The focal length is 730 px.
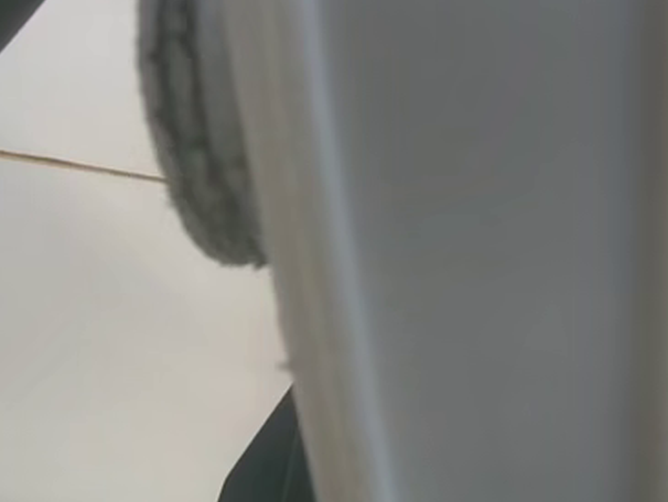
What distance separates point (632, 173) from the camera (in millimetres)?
56

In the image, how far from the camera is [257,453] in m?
0.074

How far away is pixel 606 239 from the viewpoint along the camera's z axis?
0.187ft

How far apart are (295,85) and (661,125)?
29 millimetres

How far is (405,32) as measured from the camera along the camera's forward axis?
5.7 cm

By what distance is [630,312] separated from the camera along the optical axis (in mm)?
57

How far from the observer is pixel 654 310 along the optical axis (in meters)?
0.057

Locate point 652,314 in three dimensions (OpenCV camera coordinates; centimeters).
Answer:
(2.6, 0.5, 5.7)

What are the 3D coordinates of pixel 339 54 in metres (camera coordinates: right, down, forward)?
(0.001, -0.015, 0.057)

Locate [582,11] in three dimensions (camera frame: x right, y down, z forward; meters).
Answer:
(0.019, -0.019, 0.055)

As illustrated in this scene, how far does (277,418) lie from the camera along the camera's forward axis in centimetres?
7.8

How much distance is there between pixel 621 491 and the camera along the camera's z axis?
60mm

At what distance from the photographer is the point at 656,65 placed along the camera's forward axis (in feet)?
0.177
